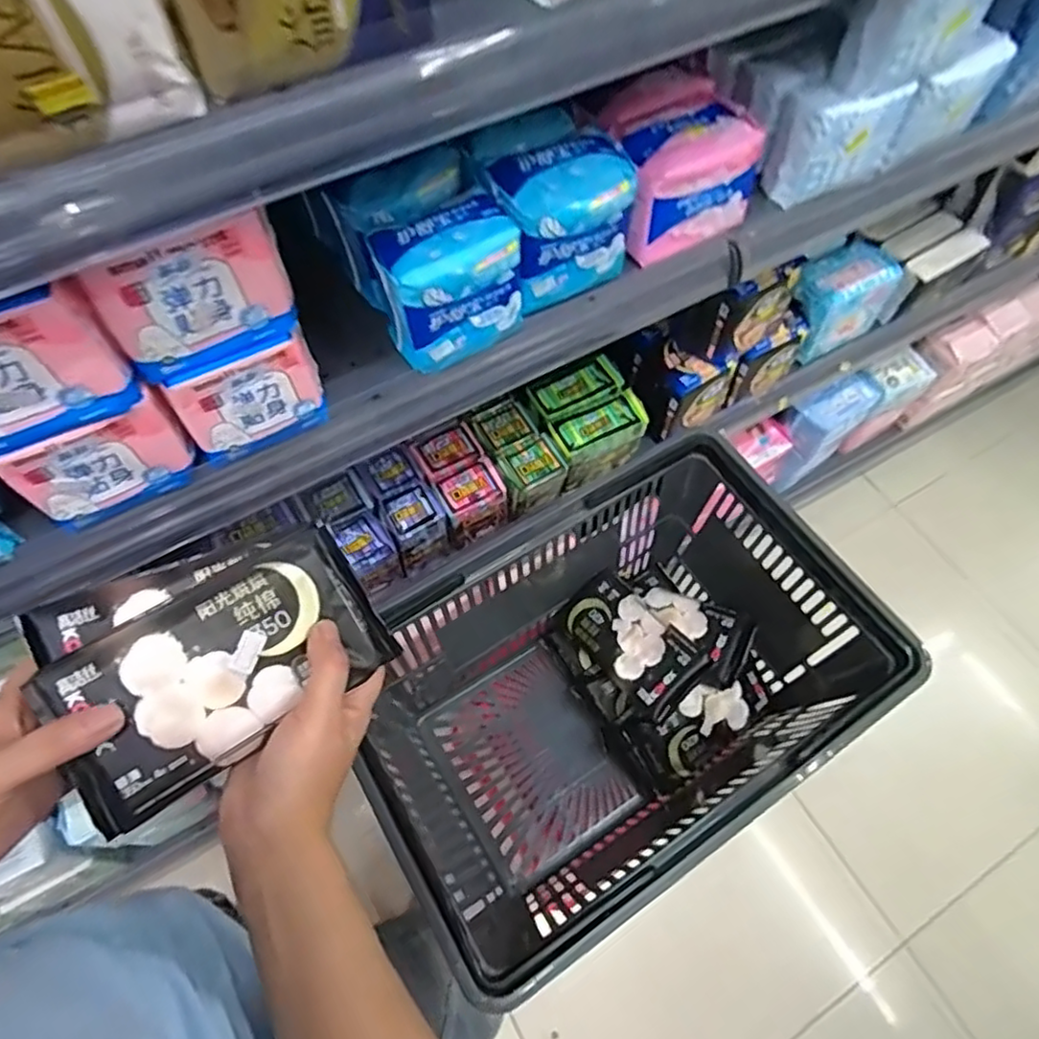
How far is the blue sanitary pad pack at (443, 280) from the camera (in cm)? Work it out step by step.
Endpoints: (388, 309), (520, 251)
Physical span ~ 11.4 cm
Apparent span = sqrt((520 - 388)**2 + (309 - 251)**2) = 144 px
Focal length ~ 640 px
Depth = focal length * physical span / apparent span = 640 * 11.4 / 144 = 50.7 cm
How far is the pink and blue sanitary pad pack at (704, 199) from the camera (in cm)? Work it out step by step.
Endpoints: (760, 128), (638, 265)
Physical span ~ 16.0 cm
Apparent span = sqrt((760 - 638)**2 + (265 - 128)**2) = 183 px
Depth = focal length * physical span / apparent span = 640 * 16.0 / 183 = 56.0 cm
